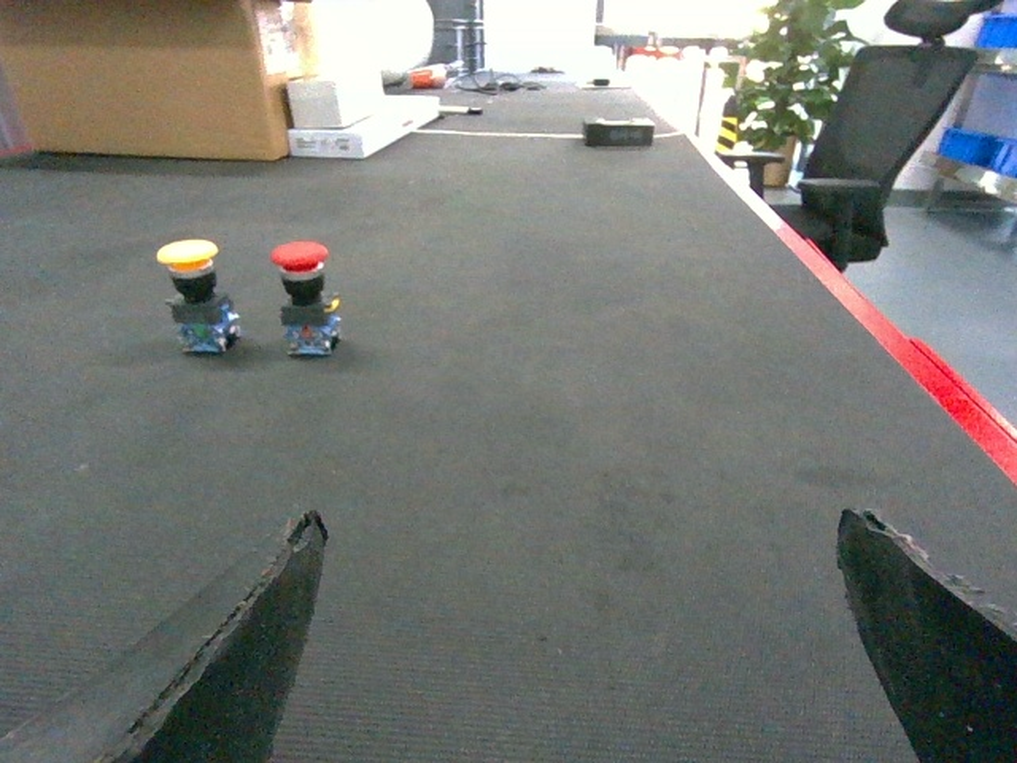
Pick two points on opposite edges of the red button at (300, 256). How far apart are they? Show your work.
True size ≈ 3.8 cm
Opposite edges: (270, 256), (328, 256)
Apparent size = 328 − 270 = 58 px
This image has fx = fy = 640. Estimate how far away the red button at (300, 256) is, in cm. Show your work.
Depth = focal length × true size ÷ apparent size = 640 × 3.8 ÷ 58 = 41.9 cm
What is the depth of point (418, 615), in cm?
28.1
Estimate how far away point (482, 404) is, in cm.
42.9
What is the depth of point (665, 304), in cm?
59.4
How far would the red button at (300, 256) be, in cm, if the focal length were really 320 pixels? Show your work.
Depth = focal length × true size ÷ apparent size = 320 × 3.8 ÷ 58 = 21.0 cm
